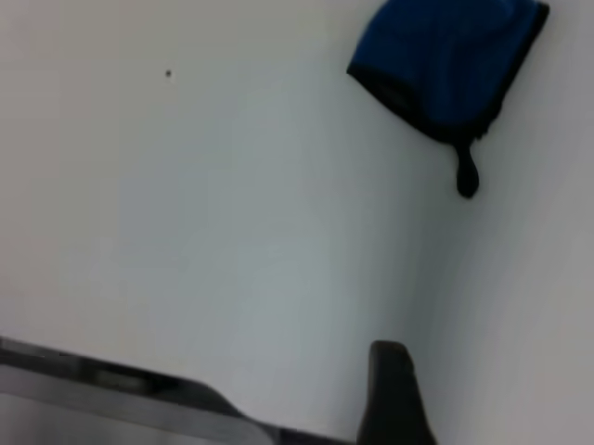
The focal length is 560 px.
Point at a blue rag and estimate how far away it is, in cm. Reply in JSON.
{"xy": [440, 60], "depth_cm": 37.2}
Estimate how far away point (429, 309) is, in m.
0.436
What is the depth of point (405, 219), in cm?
41.7
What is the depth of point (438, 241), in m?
0.421
